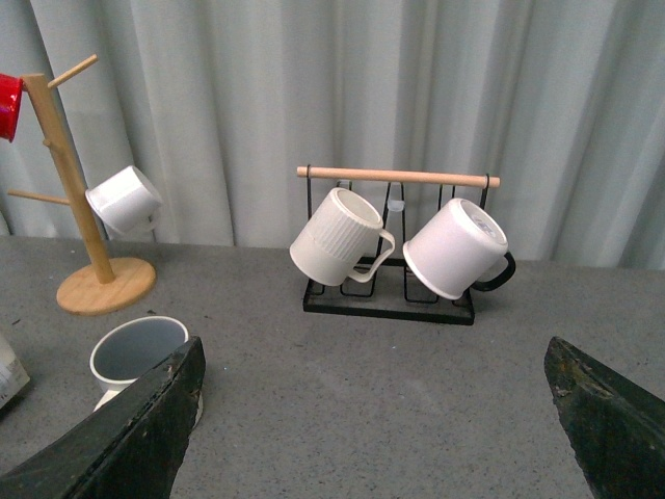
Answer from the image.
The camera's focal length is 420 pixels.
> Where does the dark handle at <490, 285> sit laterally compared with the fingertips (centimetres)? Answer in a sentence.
The lateral move that lines the hand up with the dark handle at <490, 285> is 18.5 cm to the right.
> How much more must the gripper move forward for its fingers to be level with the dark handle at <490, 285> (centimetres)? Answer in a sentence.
The along-axis distance from the fingertips to the dark handle at <490, 285> works out to 34.7 cm.
